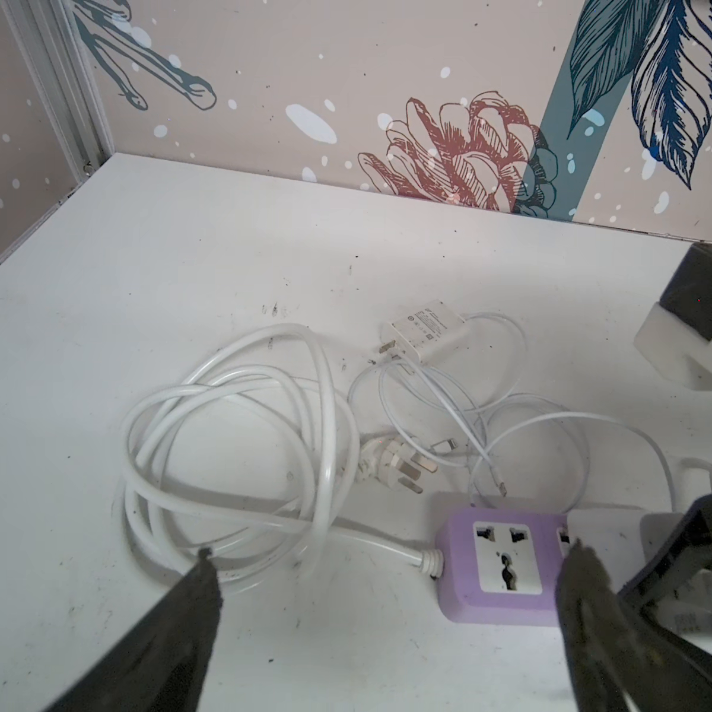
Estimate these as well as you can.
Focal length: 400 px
To be level with the three-pin plug at [393, 469], the gripper must still advance 0.145m.
Taken left-right from the claw, the three-pin plug at [393, 469] is located 0.009m to the right.
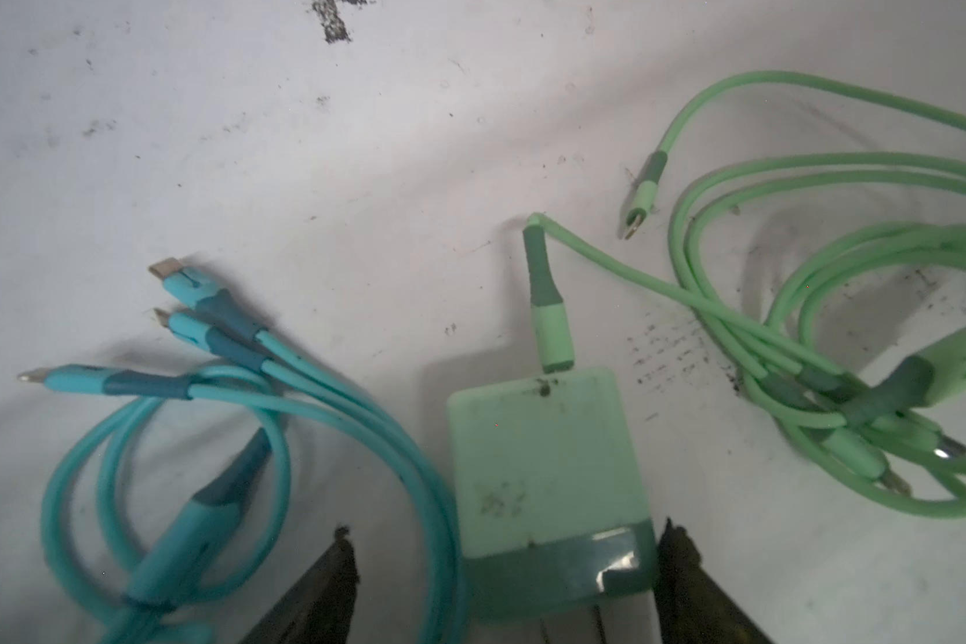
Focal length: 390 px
Taken left-right from the claw, the green plug at [545, 469] is located 0.010m to the right.
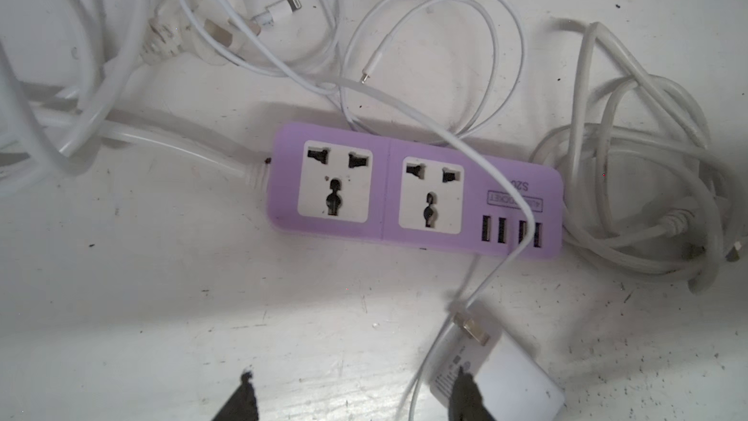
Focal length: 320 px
Taken left-right from the claw, the purple power strip at [414, 191] is located 0.034m to the right.
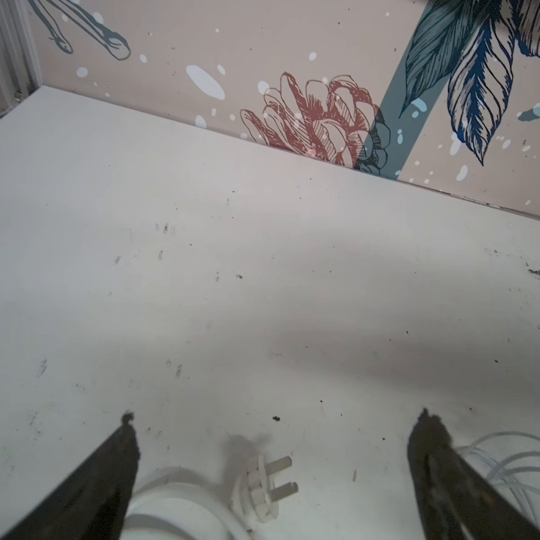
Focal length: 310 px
Taken left-right from the claw, the white three-prong plug at [263, 486] is located 0.003m to the left.
